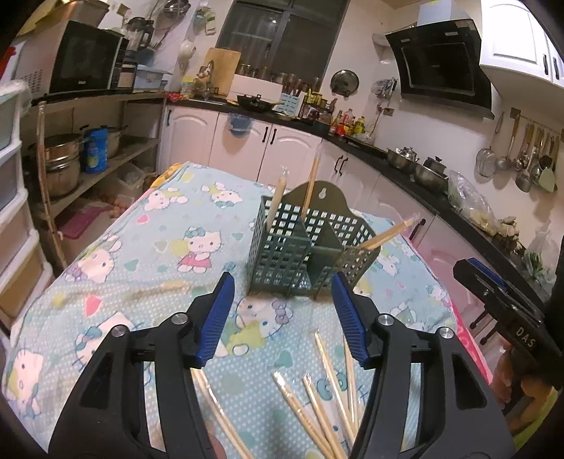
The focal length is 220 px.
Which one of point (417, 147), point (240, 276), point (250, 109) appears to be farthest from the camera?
point (250, 109)

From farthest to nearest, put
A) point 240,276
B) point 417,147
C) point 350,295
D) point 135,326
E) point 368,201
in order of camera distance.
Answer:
point 417,147, point 368,201, point 240,276, point 135,326, point 350,295

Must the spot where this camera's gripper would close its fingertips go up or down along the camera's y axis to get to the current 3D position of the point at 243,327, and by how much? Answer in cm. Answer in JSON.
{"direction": "down", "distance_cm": 9.2}

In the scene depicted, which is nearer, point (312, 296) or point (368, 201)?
point (312, 296)

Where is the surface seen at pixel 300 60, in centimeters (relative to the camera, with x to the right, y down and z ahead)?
(19.0, -168.9, 175.5)

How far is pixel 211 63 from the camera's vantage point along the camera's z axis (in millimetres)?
1397

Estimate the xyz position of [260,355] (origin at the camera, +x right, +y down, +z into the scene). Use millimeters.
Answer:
(-25, 152, 223)

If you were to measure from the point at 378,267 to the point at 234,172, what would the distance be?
144.4 cm

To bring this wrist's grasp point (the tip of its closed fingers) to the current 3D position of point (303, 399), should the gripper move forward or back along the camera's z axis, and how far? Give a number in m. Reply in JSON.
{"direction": "forward", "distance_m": 0.052}

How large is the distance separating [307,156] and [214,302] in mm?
1706

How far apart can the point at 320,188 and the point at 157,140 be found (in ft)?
5.056

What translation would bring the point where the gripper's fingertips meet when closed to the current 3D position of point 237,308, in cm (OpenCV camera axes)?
(-5.9, 7.6, 13.9)

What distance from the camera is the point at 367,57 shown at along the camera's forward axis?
1679 millimetres

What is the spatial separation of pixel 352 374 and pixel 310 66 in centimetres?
240.8

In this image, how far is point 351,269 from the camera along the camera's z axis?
314 millimetres

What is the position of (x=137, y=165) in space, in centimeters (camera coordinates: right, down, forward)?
(-107.5, -44.5, 131.8)

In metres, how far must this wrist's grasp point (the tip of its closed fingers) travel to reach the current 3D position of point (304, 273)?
0.198

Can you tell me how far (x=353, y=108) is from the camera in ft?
6.434

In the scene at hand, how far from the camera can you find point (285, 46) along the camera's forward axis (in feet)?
5.491

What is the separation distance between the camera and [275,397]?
180 millimetres

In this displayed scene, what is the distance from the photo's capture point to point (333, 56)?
168.7cm

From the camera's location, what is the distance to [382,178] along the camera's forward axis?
909 mm

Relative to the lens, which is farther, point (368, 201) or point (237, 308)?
point (368, 201)

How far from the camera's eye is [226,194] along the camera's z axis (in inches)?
21.42

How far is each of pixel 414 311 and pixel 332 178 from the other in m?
1.166

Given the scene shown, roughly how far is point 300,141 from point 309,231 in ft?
4.670

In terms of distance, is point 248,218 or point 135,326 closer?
point 135,326
